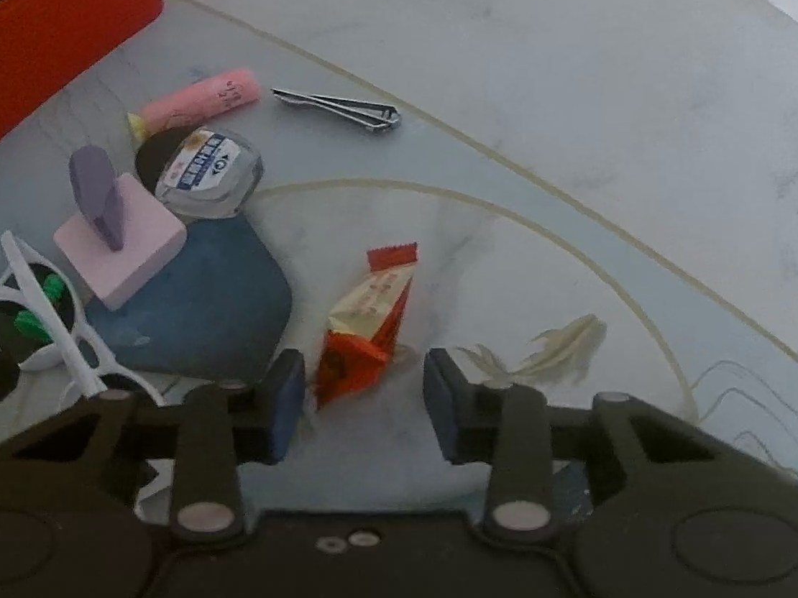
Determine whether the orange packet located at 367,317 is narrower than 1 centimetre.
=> Nope
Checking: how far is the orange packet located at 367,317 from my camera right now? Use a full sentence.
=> Seen from the camera, the orange packet located at 367,317 lies at a depth of 15.9 centimetres.
